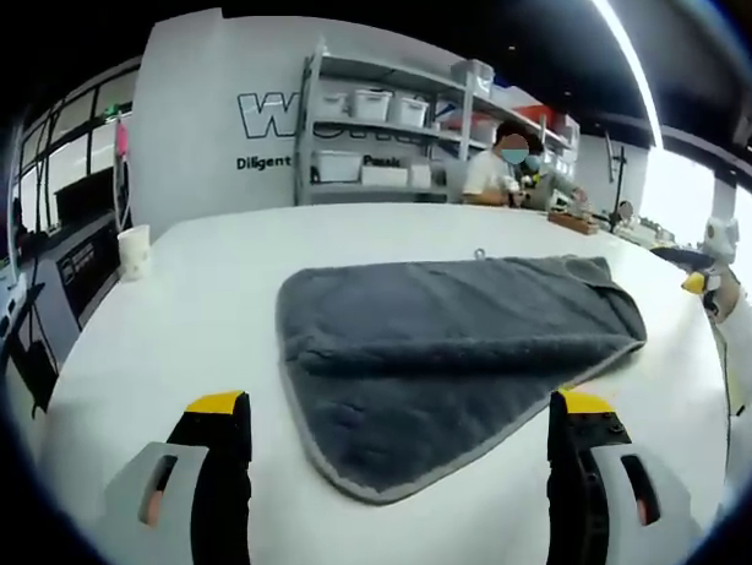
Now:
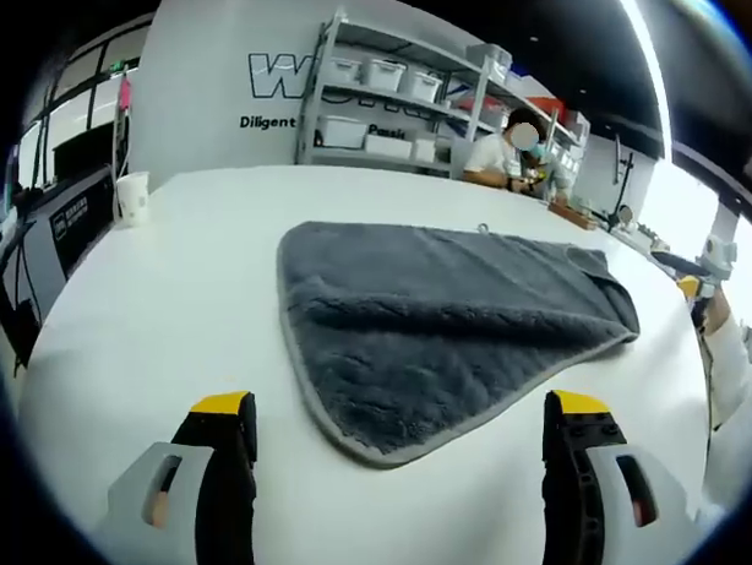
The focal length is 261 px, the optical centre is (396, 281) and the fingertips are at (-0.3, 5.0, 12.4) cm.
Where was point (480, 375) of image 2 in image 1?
[475, 410]
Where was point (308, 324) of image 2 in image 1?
[305, 375]
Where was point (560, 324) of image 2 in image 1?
[557, 349]
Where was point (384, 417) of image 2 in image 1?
[378, 459]
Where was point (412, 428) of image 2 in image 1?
[404, 468]
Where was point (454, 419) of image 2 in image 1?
[447, 457]
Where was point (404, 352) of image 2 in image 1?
[398, 395]
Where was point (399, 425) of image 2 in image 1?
[393, 466]
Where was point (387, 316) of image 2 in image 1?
[378, 364]
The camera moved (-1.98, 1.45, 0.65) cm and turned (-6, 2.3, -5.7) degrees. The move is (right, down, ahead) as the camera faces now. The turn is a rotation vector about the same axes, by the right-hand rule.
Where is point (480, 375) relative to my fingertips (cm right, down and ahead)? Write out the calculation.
Match in image 1: (475, 410)
Lens distortion: noticeable, but triangulation still works here
With the camera's turn undone = (475, 410) rotated by (6, -2.3, 5.7) degrees = (449, 383)
Shift in x = 449 - 480 = -31 px
Pixels from centre = 449 - 396 = 53 px
Depth = (focal length * move right - pixels from centre * move ahead) / shift = (261 * (-1.98) - 53 * 0.65) / (-31) = (-516.78 - 34.45) / (-31) = -551.23 / (-31) = 17.8 cm
Right of the camera: about 6.3 cm
Down from the camera: about 7.0 cm
From the fingertips = (right, down, depth) - fingertips = (6.3, 7.0, 17.8) - (-0.3, 5.0, 12.4) = (6.6, 2.0, 5.4) cm
Between the fingers? no
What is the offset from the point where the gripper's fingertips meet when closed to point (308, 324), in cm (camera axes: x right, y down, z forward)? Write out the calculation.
Match in image 1: (305, 375)
Lens distortion: too large to triangulate
Depth by eye: about 17.8 cm
Right of the camera: about -6.4 cm
Down from the camera: about 3.0 cm
From the fingertips = (right, down, depth) - fingertips = (-6.4, 3.0, 17.8) - (-0.3, 5.0, 12.4) = (-6.1, -2.0, 5.4) cm
Between the fingers? no
